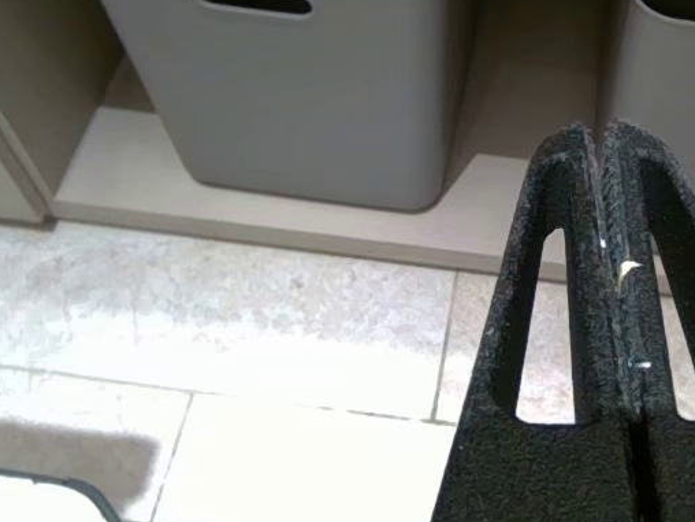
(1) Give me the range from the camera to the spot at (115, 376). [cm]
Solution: 80.2 cm
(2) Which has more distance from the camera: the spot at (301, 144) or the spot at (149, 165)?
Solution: the spot at (149, 165)
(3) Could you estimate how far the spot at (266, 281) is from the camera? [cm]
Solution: 83.6 cm
